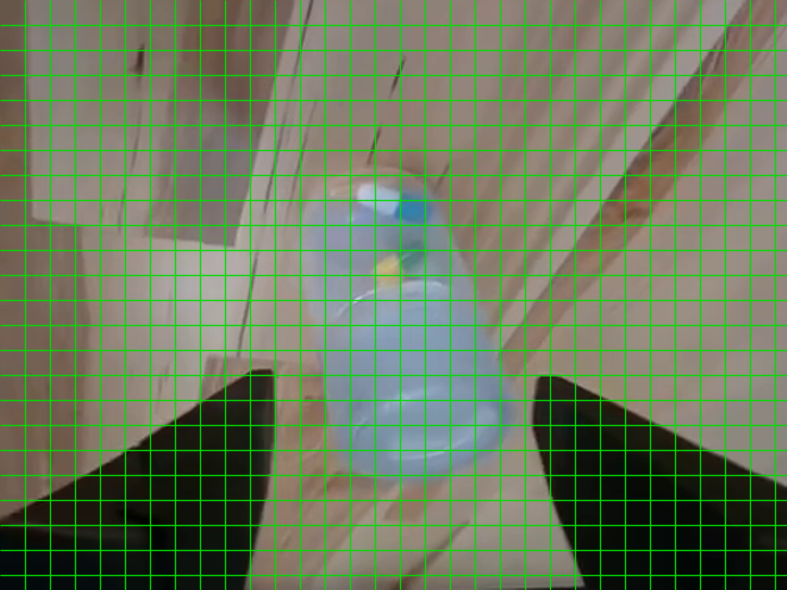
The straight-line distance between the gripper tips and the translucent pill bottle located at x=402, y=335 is 1.3 cm.
